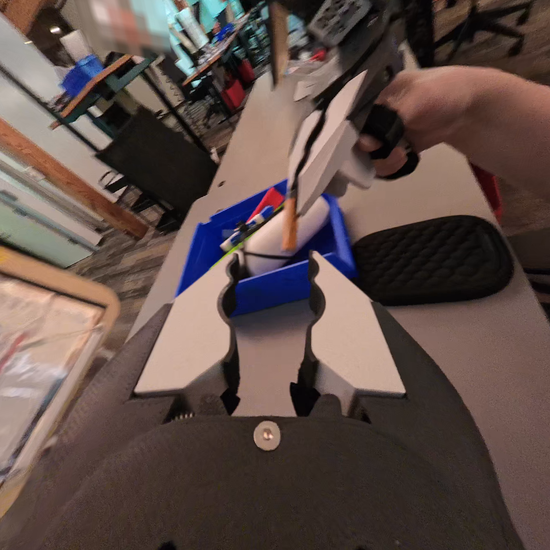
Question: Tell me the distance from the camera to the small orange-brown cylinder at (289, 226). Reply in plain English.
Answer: Estimated at 168 millimetres.

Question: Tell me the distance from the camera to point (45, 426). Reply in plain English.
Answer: Estimated at 319 millimetres.

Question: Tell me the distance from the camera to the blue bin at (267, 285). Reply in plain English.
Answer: Estimated at 344 millimetres.

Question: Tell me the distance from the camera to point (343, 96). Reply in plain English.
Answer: Estimated at 161 millimetres.

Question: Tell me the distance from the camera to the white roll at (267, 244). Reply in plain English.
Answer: Estimated at 366 millimetres.

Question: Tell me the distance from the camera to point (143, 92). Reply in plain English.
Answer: Estimated at 4190 millimetres.

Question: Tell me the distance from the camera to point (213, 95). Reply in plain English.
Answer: I'd say 3710 millimetres.

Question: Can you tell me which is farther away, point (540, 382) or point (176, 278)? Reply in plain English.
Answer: The more distant is point (176, 278).

